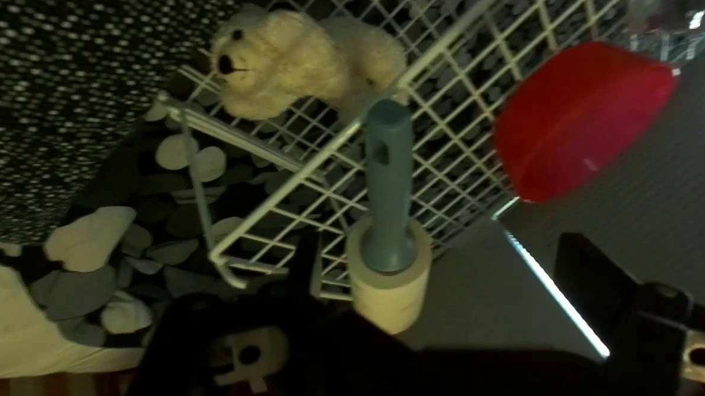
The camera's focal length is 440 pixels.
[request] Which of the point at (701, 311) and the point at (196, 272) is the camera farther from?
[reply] point at (196, 272)
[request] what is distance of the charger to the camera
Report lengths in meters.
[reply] Charger not found.
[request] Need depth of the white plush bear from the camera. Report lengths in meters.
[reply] 0.354
